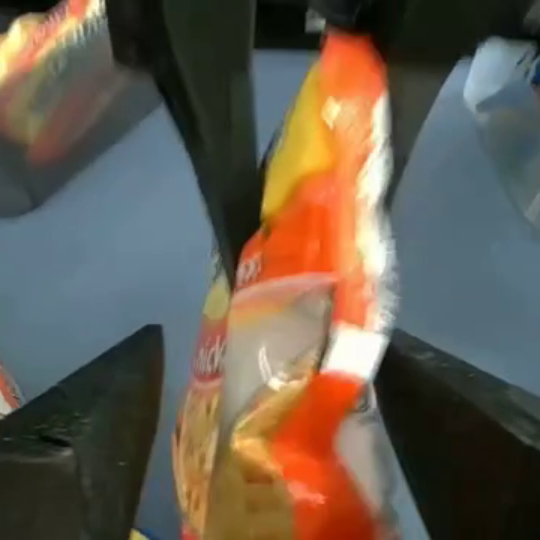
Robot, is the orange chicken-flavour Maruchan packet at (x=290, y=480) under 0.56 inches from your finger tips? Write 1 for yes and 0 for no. 0
